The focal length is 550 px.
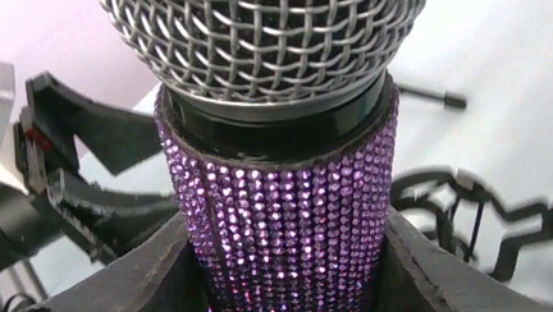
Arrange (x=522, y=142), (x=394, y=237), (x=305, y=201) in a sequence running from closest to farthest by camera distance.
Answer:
(x=305, y=201) → (x=394, y=237) → (x=522, y=142)

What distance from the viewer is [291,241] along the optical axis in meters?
0.089

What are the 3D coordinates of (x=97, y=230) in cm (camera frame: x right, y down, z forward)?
(-10.9, 4.6, 33.9)

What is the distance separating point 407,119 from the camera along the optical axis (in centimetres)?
55.5

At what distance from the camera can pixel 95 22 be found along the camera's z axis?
77.2cm

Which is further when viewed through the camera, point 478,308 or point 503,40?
point 503,40

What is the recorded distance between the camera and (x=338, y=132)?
0.080 metres

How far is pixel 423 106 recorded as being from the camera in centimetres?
55.6

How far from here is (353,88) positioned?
7.4 cm

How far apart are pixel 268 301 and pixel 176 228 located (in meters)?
0.030

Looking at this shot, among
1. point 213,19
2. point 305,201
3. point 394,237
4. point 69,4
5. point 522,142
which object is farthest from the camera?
point 69,4

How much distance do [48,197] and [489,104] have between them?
0.395 m

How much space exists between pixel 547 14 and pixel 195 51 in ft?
1.910

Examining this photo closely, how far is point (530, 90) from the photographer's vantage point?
0.508 meters

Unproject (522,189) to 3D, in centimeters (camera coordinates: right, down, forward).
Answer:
(20.6, 2.8, 45.3)

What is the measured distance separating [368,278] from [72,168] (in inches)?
12.47

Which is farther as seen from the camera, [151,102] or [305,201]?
[151,102]

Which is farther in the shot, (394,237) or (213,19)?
(394,237)

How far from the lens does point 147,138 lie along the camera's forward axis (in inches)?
17.36

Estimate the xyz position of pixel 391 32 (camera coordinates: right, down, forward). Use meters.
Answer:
(0.015, -0.016, 0.070)

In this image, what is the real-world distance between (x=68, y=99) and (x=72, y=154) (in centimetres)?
4.1

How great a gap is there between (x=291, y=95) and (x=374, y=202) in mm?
30

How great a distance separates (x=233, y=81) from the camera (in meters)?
0.068
